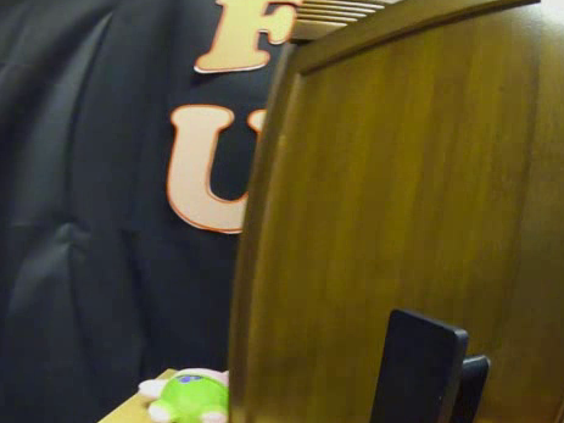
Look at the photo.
Q: What is the depth value of the green plush toy at 191,400?
[A] 984mm
[B] 522mm
A: B
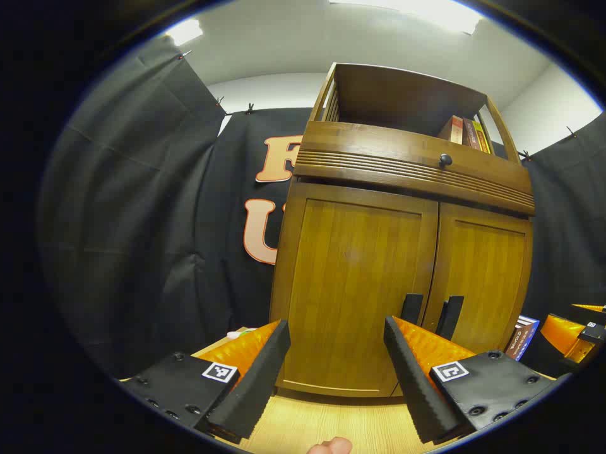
Q: What is the depth value of the handles at 411,307?
[A] 155mm
[B] 52mm
[C] 90mm
[D] 269mm
A: D
